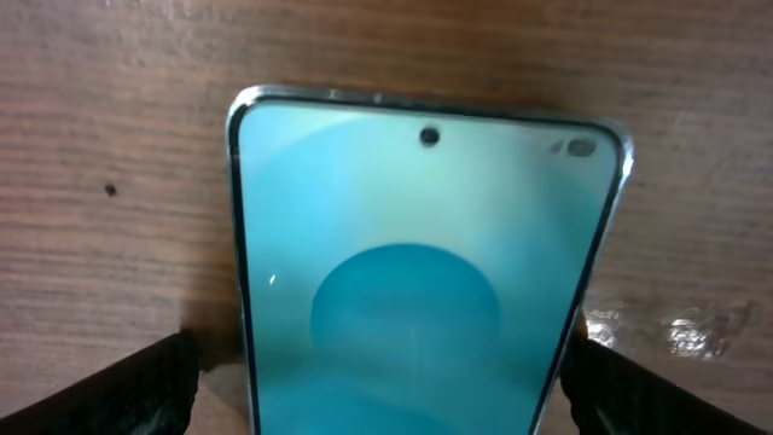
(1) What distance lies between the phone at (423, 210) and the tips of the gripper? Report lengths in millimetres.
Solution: 42 millimeters
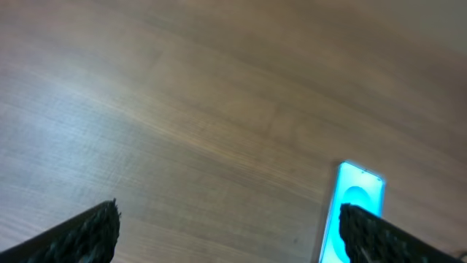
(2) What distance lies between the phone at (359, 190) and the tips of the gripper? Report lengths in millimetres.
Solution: 272 millimeters
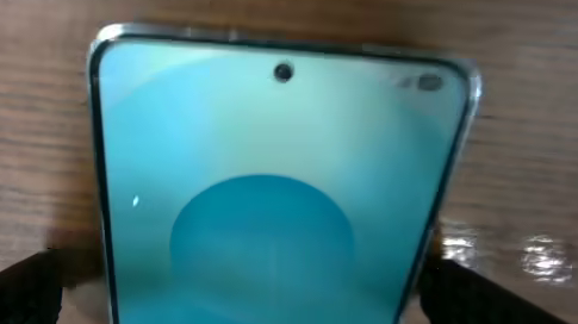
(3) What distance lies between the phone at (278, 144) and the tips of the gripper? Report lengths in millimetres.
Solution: 39 millimeters
